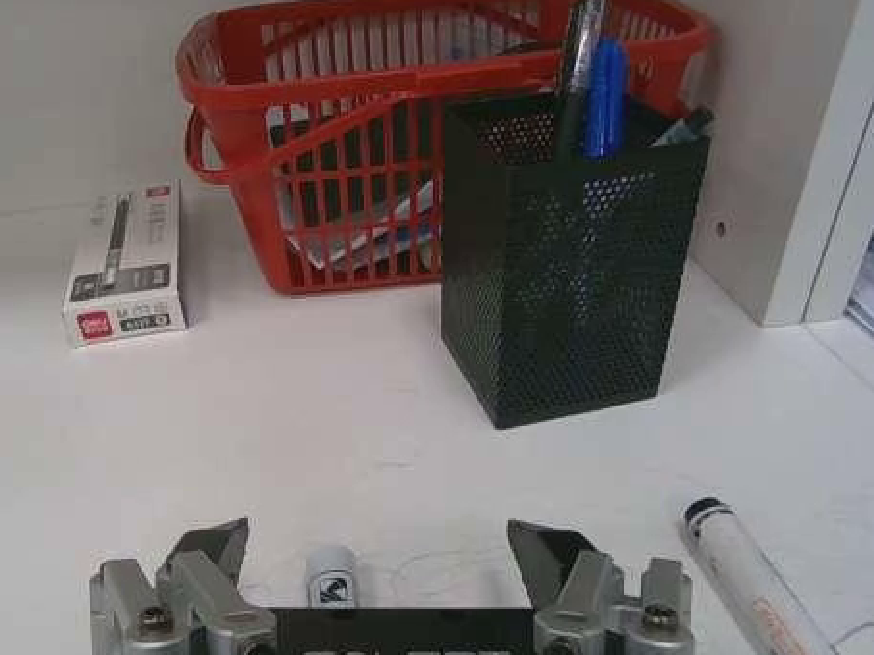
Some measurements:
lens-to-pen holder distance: 267 mm.
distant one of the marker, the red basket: The red basket.
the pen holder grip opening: 96 mm.
